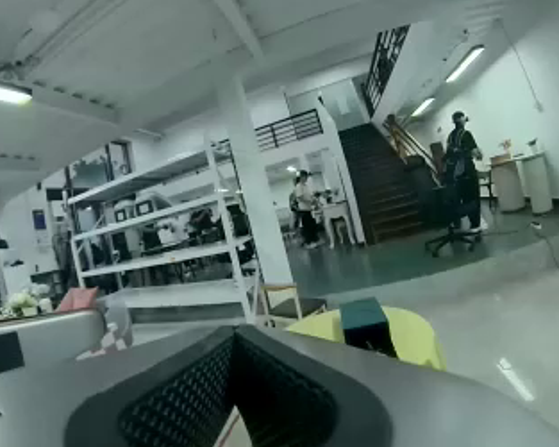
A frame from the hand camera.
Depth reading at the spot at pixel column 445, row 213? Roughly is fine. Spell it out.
Two hundred seventy-seven centimetres.

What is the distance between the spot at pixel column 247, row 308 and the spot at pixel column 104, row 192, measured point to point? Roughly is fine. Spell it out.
One hundred eighty-four centimetres.

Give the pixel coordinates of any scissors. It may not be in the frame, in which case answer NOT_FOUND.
NOT_FOUND

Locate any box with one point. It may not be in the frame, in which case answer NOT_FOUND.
column 368, row 322

